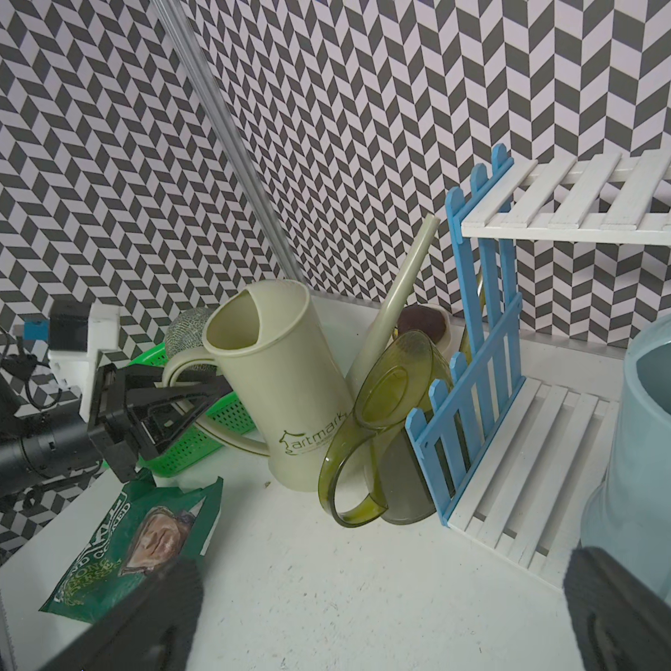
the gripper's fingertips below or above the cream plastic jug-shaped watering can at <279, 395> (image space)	below
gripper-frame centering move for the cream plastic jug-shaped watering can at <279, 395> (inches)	left: 2.3; down: 3.6
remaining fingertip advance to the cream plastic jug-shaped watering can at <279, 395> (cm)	20.7
